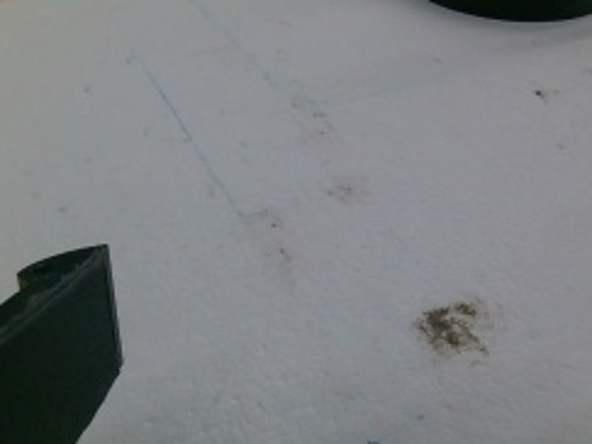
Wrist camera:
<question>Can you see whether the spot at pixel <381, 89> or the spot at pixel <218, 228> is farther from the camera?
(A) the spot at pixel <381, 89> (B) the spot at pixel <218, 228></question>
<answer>(A) the spot at pixel <381, 89></answer>
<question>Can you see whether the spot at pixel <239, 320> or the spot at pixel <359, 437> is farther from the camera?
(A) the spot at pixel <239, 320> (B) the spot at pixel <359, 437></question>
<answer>(A) the spot at pixel <239, 320></answer>
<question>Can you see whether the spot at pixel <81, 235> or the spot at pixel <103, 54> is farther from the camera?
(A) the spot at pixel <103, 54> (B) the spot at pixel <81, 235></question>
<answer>(A) the spot at pixel <103, 54></answer>
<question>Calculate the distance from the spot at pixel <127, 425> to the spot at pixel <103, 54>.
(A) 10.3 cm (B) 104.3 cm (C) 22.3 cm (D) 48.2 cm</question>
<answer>(C) 22.3 cm</answer>
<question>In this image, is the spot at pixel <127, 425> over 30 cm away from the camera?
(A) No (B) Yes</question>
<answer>(A) No</answer>
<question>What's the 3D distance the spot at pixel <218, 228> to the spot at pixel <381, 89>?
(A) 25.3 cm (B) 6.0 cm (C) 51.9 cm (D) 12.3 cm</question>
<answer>(D) 12.3 cm</answer>
